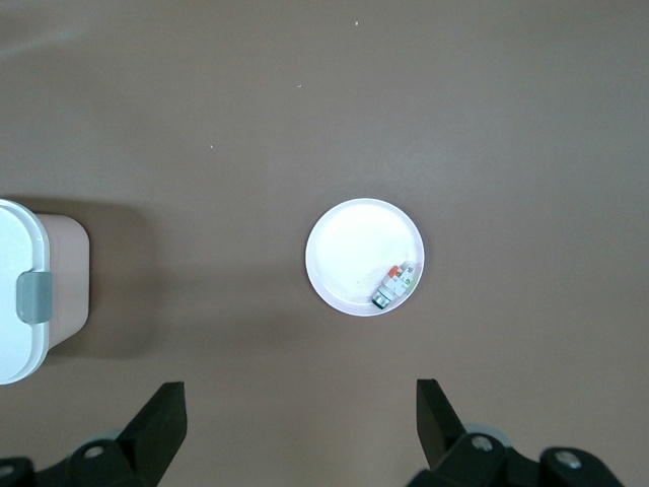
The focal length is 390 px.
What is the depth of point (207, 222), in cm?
63.1
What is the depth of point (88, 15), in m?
0.61
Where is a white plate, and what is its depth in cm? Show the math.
Pixel: (363, 237)
Edge pixels: (324, 298), (405, 216)
Apparent size = √((405 − 324)² + (298 − 216)²) = 115 px
Physical size ≈ 18.2 cm
Distance from the camera = focal length × physical size ÷ apparent size = 390 × 18.2 ÷ 115 = 61.7 cm
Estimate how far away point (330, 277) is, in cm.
62.8
